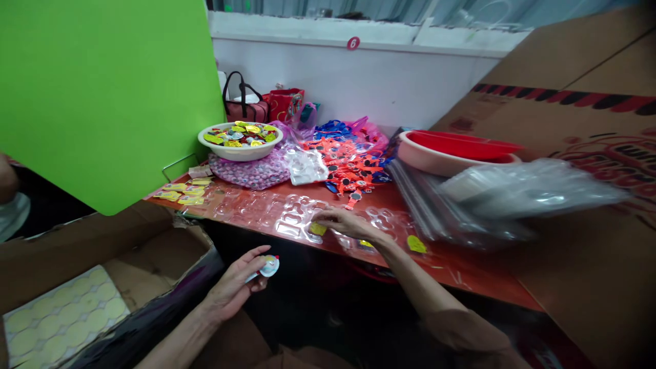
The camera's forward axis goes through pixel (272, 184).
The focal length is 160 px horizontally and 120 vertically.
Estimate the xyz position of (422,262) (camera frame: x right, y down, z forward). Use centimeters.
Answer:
(36.1, 24.9, 38.6)

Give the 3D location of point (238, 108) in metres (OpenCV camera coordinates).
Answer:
(-0.147, -0.418, 0.669)

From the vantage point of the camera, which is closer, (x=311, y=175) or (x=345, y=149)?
(x=311, y=175)

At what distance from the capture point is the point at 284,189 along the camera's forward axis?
57.1 cm

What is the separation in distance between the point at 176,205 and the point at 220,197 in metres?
0.127

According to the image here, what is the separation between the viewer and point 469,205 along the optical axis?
0.371 metres

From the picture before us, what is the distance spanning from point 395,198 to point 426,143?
0.252 meters

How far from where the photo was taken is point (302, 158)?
0.600 meters

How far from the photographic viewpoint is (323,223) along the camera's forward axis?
1.266ft

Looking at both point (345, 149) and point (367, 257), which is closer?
point (367, 257)

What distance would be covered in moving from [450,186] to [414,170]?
19.8cm

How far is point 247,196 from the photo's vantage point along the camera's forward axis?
1.650 feet

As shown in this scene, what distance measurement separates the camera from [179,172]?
0.558 meters

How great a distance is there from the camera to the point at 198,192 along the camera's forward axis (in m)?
0.503

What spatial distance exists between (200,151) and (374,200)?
0.669 m

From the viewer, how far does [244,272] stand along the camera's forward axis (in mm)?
282

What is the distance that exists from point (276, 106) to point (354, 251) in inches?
30.61

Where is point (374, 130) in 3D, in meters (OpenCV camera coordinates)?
(0.485, -0.342, 0.770)

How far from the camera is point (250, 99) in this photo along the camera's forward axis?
0.682 metres

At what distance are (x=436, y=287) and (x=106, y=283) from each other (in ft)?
3.046
